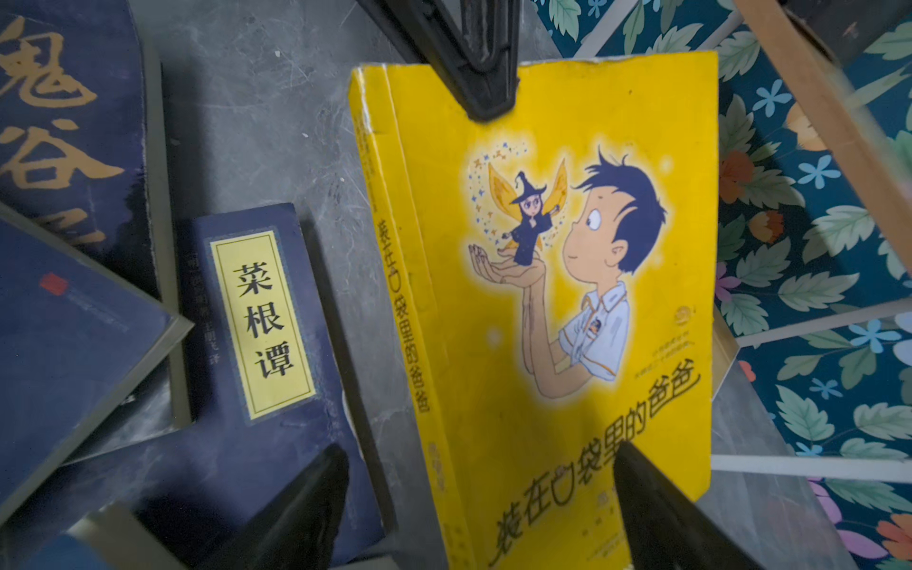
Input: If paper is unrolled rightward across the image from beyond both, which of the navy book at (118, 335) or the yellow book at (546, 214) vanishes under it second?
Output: The yellow book
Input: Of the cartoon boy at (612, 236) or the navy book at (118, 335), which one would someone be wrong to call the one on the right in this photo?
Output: The navy book
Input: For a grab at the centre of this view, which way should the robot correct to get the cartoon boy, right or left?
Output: Right
